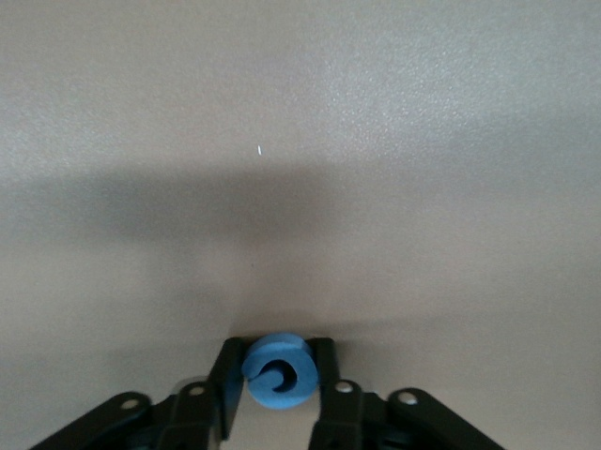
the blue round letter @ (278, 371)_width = 2.9 centimeters
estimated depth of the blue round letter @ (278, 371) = 14.9 centimeters
